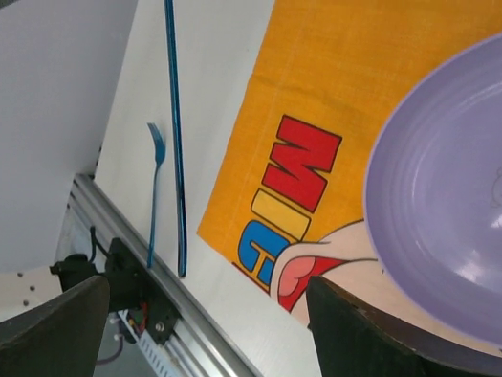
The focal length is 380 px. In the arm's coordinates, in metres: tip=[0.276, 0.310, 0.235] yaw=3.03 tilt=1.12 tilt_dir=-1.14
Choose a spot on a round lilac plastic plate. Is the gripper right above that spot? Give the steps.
Round lilac plastic plate: at (444, 179)
Where the gripper would land: (397, 261)
Offset right in the picture ~ 0.029 m
Offset up in the picture ~ 0.062 m
Picture right, in the arm's axes = (cos(yaw), sin(yaw)) = (cos(3.03), sin(3.03)) = (-0.994, 0.111)
Picture up, in the arm's axes = (-sin(yaw), cos(yaw)) = (-0.111, -0.994)
Move = offset right * picture right + offset up * picture up = 0.029 * (-0.994, 0.111) + 0.062 * (-0.111, -0.994) = (-0.036, -0.058) m
Target = tip + move = (0.276, 0.310) + (-0.036, -0.058) = (0.240, 0.252) m
Length of the move = sqrt((-0.036)**2 + (-0.058)**2) = 0.068 m
Lined up (within 0.02 m)? 0.068 >= 0.02, so no
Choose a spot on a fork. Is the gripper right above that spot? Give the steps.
Fork: at (160, 145)
Where the gripper would land: (397, 261)
Offset right in the picture ~ -0.334 m
Offset up in the picture ~ 0.147 m
Picture right, in the arm's axes = (cos(yaw), sin(yaw)) = (cos(3.03), sin(3.03)) = (-0.994, 0.111)
Picture up, in the arm's axes = (-sin(yaw), cos(yaw)) = (-0.111, -0.994)
Move = offset right * picture right + offset up * picture up = -0.334 * (-0.994, 0.111) + 0.147 * (-0.111, -0.994) = (0.316, -0.183) m
Target = tip + move = (0.276, 0.310) + (0.316, -0.183) = (0.592, 0.127) m
Length of the move = sqrt(0.316**2 + (-0.183)**2) = 0.365 m
Lined up (within 0.02 m)? 0.365 >= 0.02, so no
